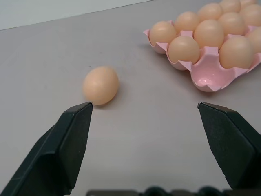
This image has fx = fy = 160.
the egg at <101, 85>_width: 4.0 cm
